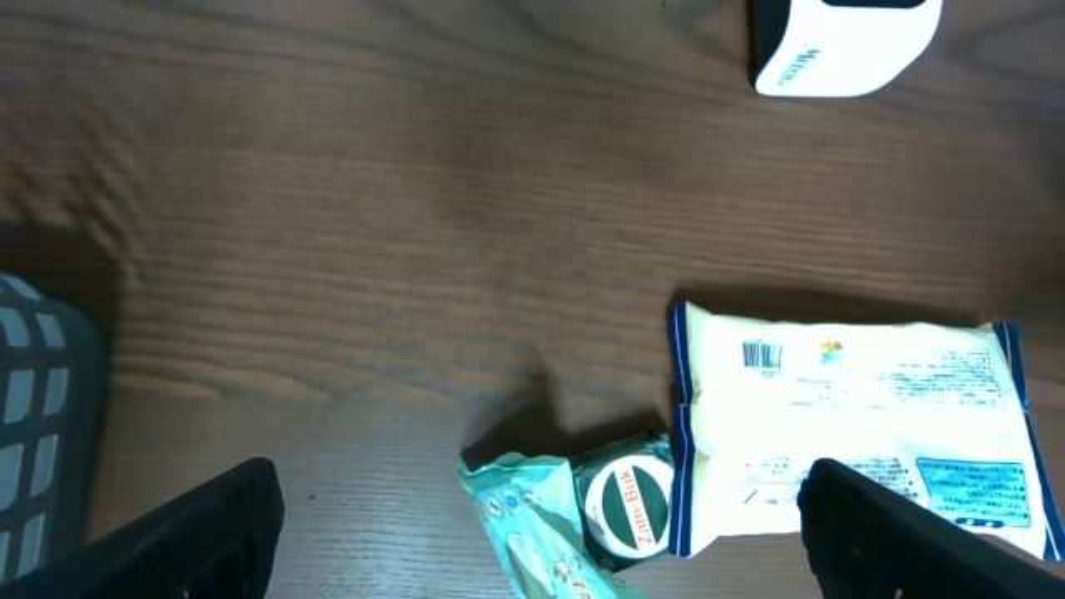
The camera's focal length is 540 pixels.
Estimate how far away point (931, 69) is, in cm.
36.2
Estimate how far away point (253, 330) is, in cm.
30.5
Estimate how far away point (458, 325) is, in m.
0.32
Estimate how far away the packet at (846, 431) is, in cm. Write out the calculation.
Real size ≈ 19.7 cm
Edge pixels: (678, 430), (1031, 433)
Apparent size = sqrt((1031 - 678)^2 + (433 - 430)^2) = 353 px
Distance = focal length * real size / apparent size = 540 * 19.7 / 353 = 30.1 cm
